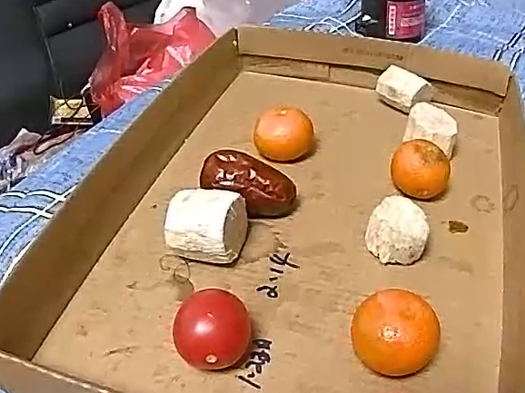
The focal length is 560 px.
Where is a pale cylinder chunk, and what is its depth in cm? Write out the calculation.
Position in the image: (206, 225)
Edge pixels: (204, 262), (208, 188)
Size in the image = sqrt((208 - 204)**2 + (262 - 188)**2) = 74 px
True size ~ 3.2 cm
Depth = focal length * true size / size in the image = 560 * 3.2 / 74 = 24.2 cm
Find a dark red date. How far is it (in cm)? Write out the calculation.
Position in the image: (266, 191)
Edge pixels: (206, 158), (292, 210)
Size in the image = sqrt((292 - 206)**2 + (210 - 158)**2) = 100 px
True size ~ 4.9 cm
Depth = focal length * true size / size in the image = 560 * 4.9 / 100 = 27.4 cm
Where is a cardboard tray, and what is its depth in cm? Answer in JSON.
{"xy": [74, 331], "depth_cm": 23.5}
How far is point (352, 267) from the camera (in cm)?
25.6
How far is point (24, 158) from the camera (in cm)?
90.1
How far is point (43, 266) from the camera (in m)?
0.229
